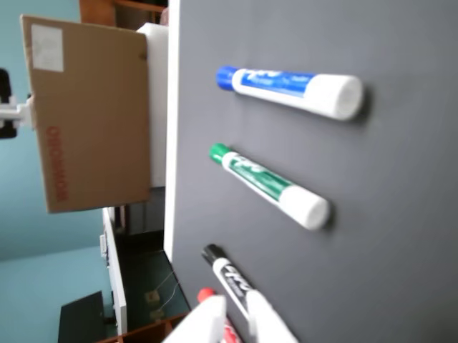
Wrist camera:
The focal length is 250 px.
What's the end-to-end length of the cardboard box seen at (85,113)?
0.417 m
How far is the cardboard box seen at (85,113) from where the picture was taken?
0.560 m
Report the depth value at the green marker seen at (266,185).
0.154 m
